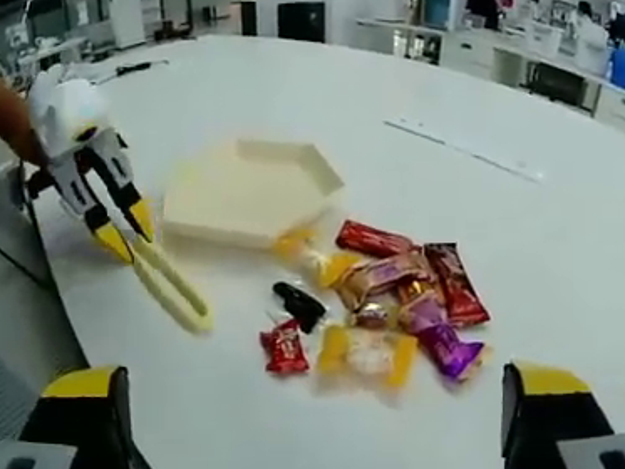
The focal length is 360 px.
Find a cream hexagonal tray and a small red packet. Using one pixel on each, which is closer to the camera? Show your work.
Cream hexagonal tray: pixel (245, 191), depth ≈ 43.1 cm
Small red packet: pixel (282, 342), depth ≈ 25.5 cm
Comparison: 25.5 < 43.1
Closer: small red packet
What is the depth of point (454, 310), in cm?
27.5
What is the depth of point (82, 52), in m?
4.303
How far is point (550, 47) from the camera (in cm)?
174.5
